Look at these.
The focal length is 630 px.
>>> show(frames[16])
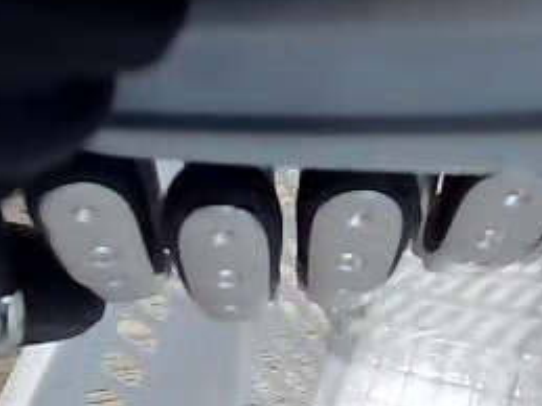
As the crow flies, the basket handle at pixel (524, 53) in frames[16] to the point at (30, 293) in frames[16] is 7 cm.
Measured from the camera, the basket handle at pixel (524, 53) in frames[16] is 6 cm away.
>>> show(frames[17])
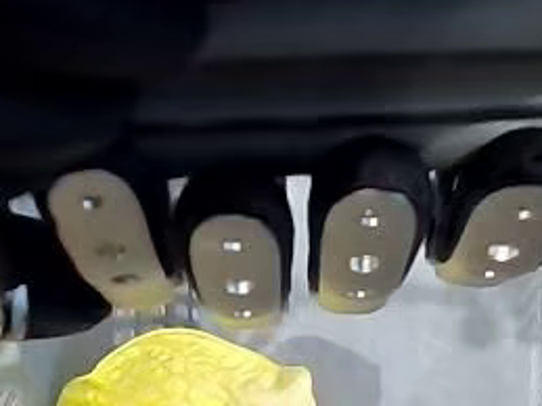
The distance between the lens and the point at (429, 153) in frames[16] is 7 cm.
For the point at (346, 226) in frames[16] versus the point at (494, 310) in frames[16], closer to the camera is the point at (346, 226) in frames[16].
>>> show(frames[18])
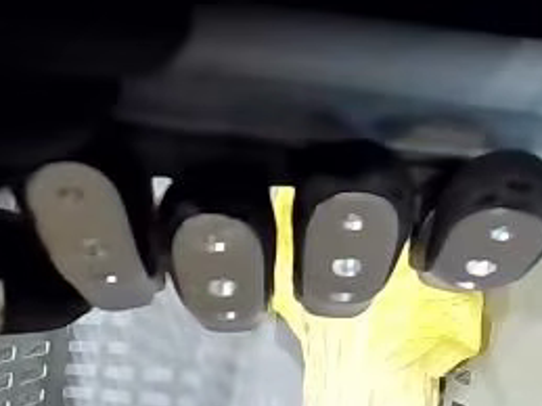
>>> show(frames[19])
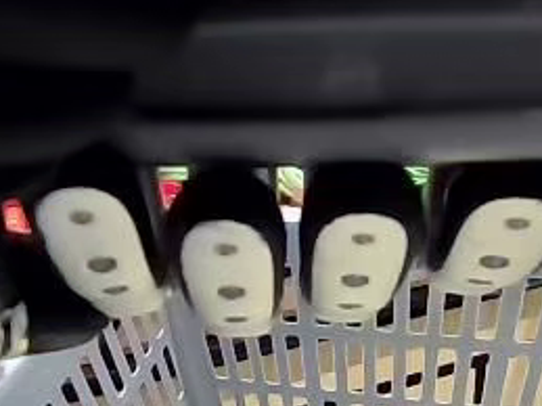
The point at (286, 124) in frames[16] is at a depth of 7 cm.
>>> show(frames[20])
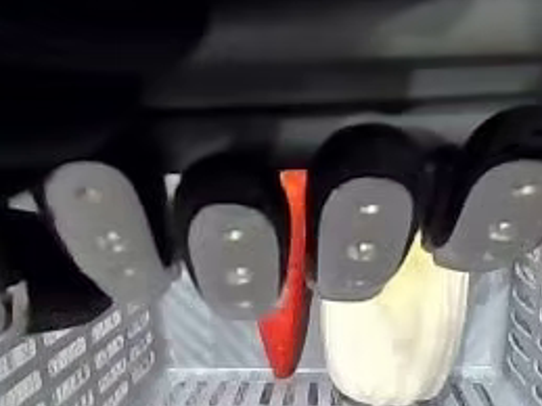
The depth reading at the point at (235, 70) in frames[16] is 7 cm.
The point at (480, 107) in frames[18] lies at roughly 7 cm from the camera.
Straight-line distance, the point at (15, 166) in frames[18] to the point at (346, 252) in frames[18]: 4 cm.
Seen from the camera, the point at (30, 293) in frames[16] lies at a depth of 9 cm.
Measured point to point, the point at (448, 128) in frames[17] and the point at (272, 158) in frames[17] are 2 cm apart.
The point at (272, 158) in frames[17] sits 8 cm from the camera.
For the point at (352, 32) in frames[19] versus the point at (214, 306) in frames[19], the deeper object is the point at (214, 306) in frames[19].
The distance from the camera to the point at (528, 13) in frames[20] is 7 cm.
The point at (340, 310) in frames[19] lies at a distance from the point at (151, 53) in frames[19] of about 5 cm.
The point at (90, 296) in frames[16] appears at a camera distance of 11 cm.
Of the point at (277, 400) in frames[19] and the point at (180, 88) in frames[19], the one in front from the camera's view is the point at (180, 88) in frames[19].
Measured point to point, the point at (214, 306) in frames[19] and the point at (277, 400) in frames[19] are 48 cm apart.
